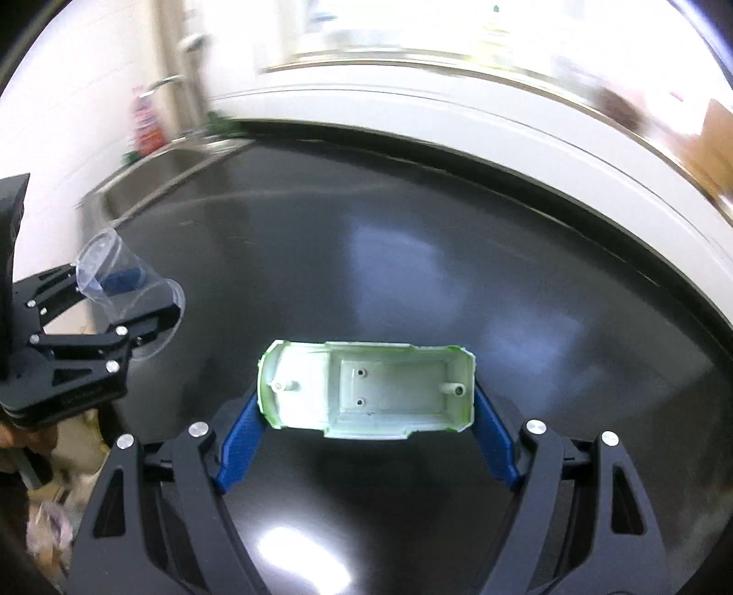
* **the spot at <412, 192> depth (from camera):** 34.9 centimetres
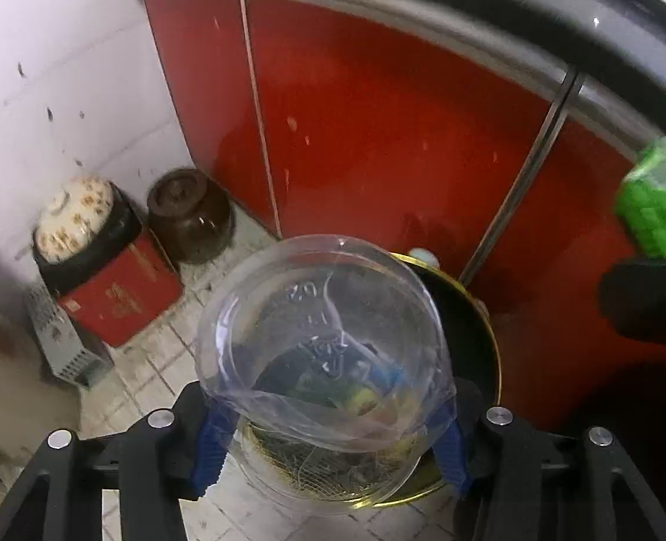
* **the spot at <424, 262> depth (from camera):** 38.7 centimetres
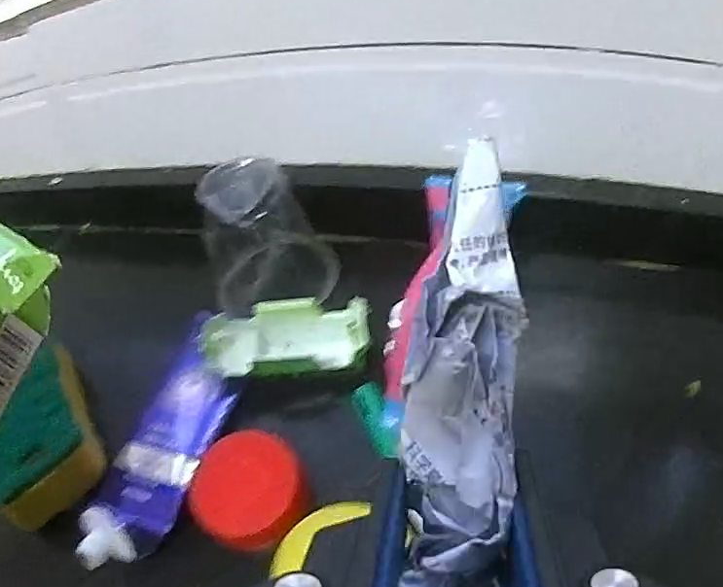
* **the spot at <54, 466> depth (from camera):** 24.3 centimetres
